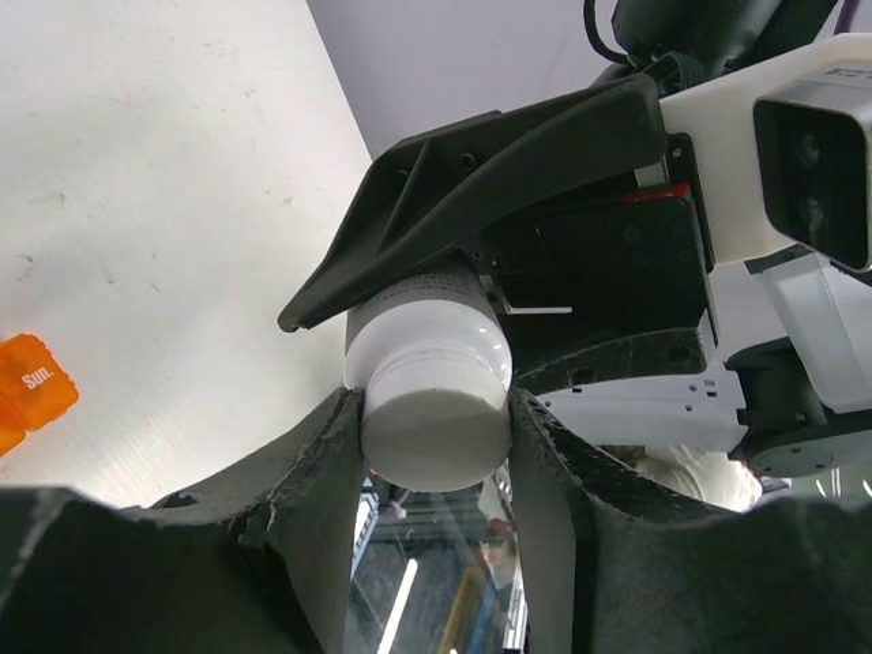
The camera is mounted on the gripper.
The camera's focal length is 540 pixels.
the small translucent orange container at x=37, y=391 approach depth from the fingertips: 4.9 cm
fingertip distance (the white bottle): 1.8 cm
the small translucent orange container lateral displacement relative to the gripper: Left by 18.2 cm
